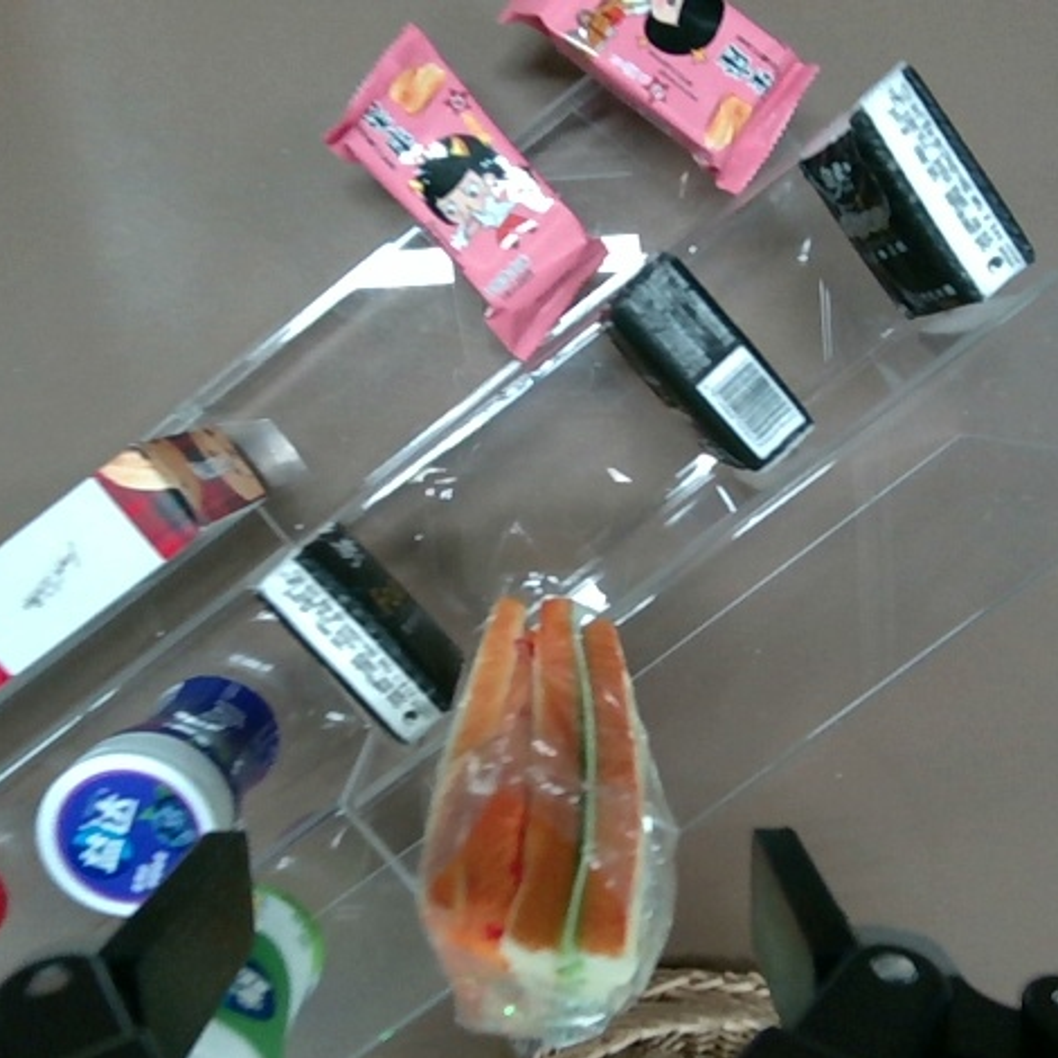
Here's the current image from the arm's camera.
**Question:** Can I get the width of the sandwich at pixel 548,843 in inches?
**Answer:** approx. 2.4 inches

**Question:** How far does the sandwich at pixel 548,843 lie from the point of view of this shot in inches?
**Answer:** approx. 7.7 inches

